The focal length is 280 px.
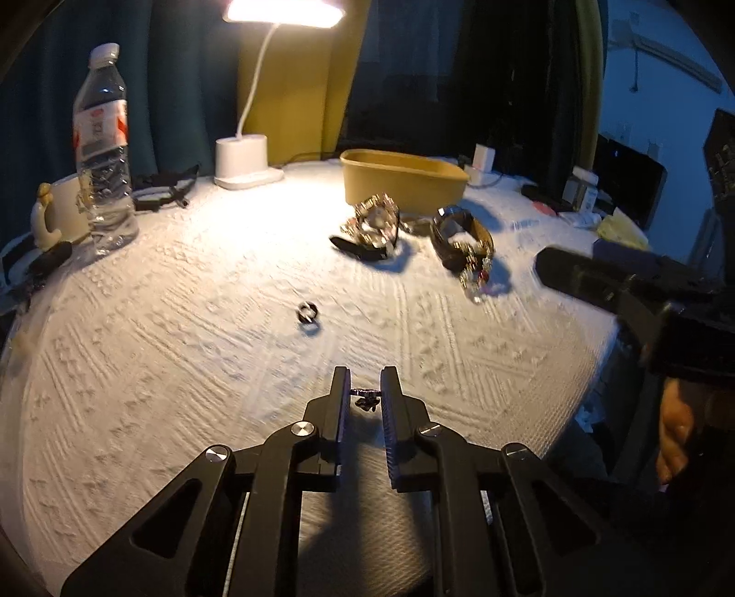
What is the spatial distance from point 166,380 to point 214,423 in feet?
0.13

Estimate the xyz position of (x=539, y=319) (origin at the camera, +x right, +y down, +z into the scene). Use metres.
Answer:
(0.140, 0.015, 0.194)

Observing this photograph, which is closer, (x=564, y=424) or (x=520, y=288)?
(x=564, y=424)

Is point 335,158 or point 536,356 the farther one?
point 335,158

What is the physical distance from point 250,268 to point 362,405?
0.466 feet

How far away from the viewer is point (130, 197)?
8.22 inches

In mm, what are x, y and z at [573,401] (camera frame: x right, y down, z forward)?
(131, 63, 133)

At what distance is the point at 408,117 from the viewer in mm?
736

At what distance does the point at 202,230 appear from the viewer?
253 mm

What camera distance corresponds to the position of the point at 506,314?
0.637 ft

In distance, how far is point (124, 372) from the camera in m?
0.11

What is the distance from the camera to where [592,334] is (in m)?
0.19

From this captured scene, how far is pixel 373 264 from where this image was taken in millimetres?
229

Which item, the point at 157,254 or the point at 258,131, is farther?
the point at 258,131

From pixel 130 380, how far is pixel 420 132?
3.071ft

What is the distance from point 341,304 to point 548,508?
160 millimetres

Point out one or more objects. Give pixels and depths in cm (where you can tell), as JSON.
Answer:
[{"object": "small dark ornament", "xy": [366, 398], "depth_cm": 12.2}, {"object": "ring", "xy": [307, 312]}, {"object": "dark monitor", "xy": [629, 178]}, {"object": "tabletop", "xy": [184, 322], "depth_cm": 15.1}]

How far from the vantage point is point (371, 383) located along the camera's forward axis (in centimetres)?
13.7
